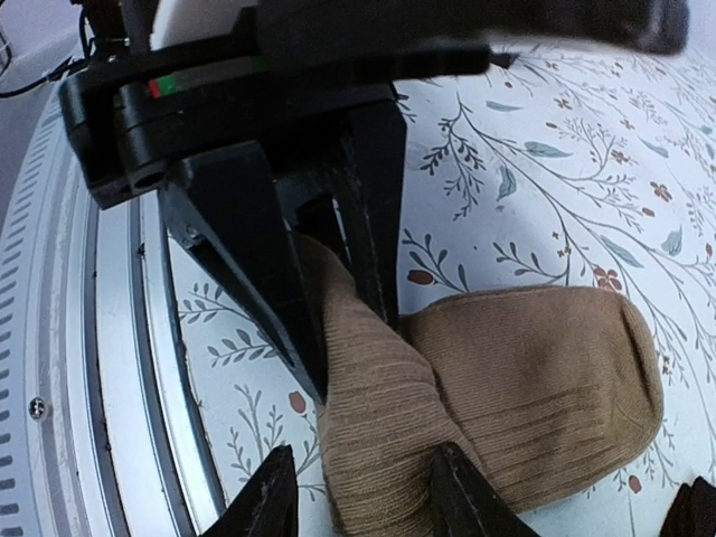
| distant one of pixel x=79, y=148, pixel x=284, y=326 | pixel x=284, y=326 |
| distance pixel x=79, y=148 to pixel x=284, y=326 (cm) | 7 |
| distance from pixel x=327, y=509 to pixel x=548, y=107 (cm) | 26 |
